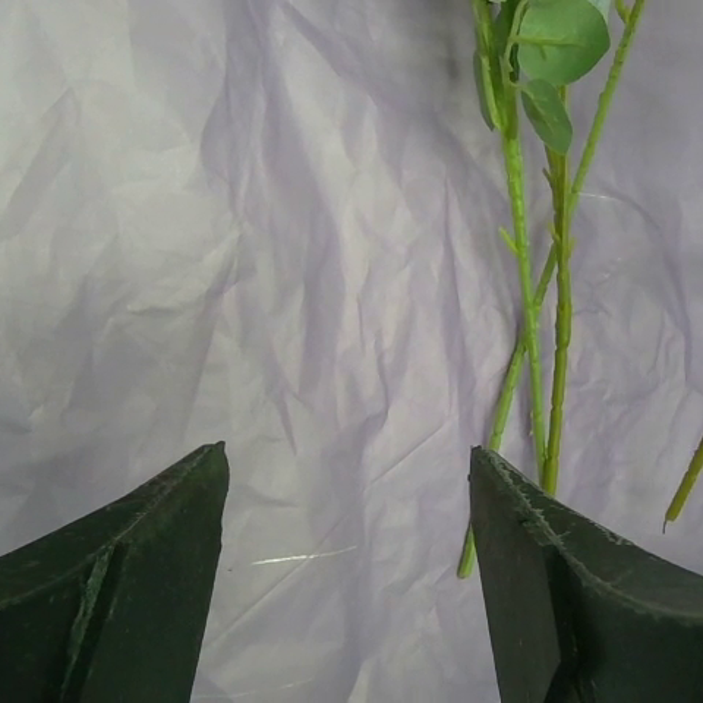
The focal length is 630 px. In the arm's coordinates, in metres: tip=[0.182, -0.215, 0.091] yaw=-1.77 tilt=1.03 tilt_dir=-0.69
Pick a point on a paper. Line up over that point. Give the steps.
Paper: pixel (128, 248)
Where the gripper would land: (215, 433)
Gap right in the image ≈ -0.031 m
Gap up in the image ≈ 0.056 m
Image right, in the arm's axes = (cos(yaw), sin(yaw)) = (cos(-1.77), sin(-1.77)) = (-0.198, -0.980)
Image up, in the arm's axes = (-sin(yaw), cos(yaw)) = (0.980, -0.198)
Move = gap right · image right + gap up · image up = -0.031 · (-0.198, -0.980) + 0.056 · (0.980, -0.198) = (0.061, 0.019) m
Goal = tip + move = (0.182, -0.215) + (0.061, 0.019) = (0.243, -0.196) m
Distance to move = √(0.061² + 0.019²) = 0.064 m
Already lined up (within 0.02 m)? 0.064 ≥ 0.02, so no
